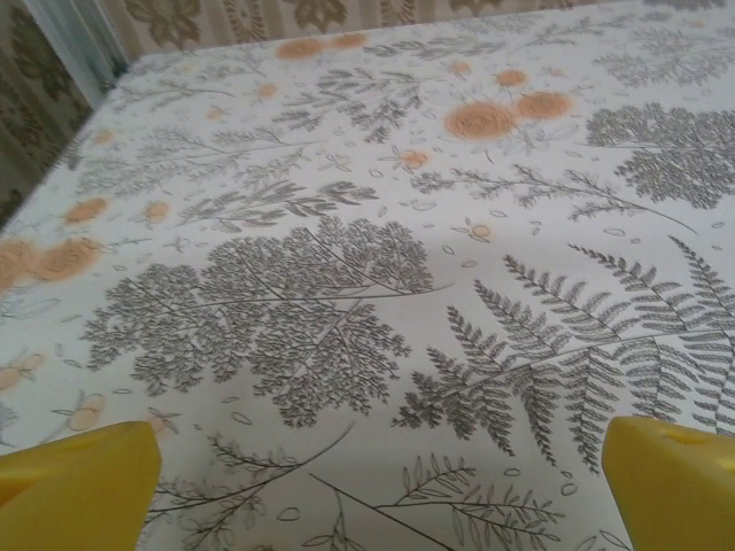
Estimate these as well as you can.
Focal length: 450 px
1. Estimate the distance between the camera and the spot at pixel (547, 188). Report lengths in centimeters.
22.4cm
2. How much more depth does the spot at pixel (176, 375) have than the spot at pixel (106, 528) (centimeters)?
10.2cm
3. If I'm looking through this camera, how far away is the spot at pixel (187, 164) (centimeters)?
27.6cm
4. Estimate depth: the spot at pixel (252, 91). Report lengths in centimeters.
32.8cm
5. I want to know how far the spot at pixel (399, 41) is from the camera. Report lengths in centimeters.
35.5cm
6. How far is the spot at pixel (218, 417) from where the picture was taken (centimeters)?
16.6cm
